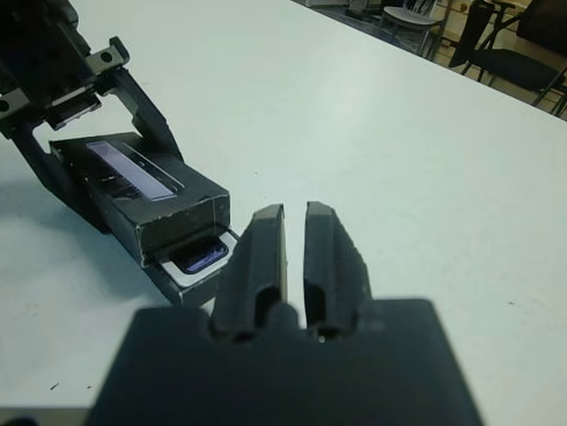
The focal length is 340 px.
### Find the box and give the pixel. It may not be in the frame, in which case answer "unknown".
(x=179, y=286)

